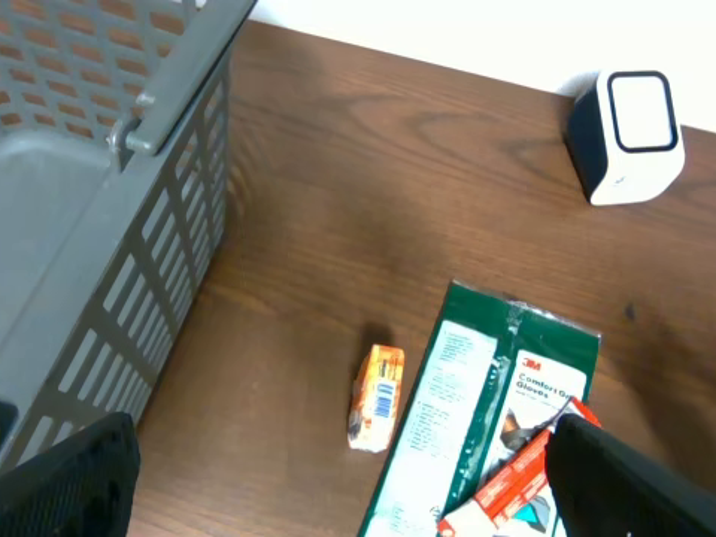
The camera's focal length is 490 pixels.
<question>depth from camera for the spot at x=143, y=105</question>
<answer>Around 0.17 m.</answer>
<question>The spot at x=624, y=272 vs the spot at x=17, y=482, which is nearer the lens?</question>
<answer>The spot at x=17, y=482 sits closer.</answer>
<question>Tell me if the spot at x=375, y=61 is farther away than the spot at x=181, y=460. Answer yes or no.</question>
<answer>yes</answer>
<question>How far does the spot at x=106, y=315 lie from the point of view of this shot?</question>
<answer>The camera is 0.20 m from the spot at x=106, y=315.</answer>
